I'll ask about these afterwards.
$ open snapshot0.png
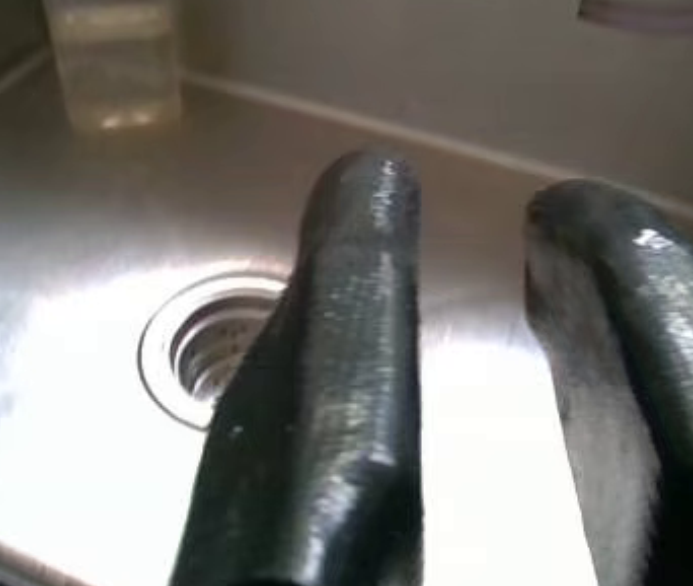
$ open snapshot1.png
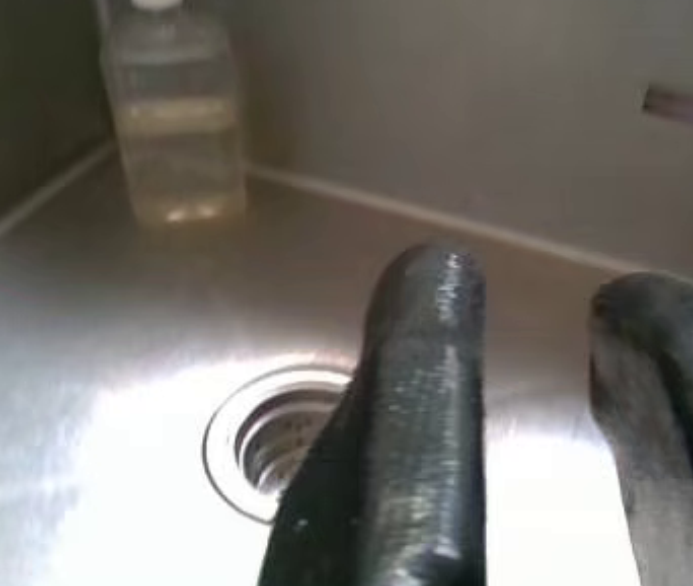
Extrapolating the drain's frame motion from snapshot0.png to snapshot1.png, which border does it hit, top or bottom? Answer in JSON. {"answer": "bottom"}
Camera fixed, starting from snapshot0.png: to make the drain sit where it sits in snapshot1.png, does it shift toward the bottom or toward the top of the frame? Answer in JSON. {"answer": "toward the bottom"}
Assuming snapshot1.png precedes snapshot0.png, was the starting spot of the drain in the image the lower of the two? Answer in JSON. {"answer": "yes"}
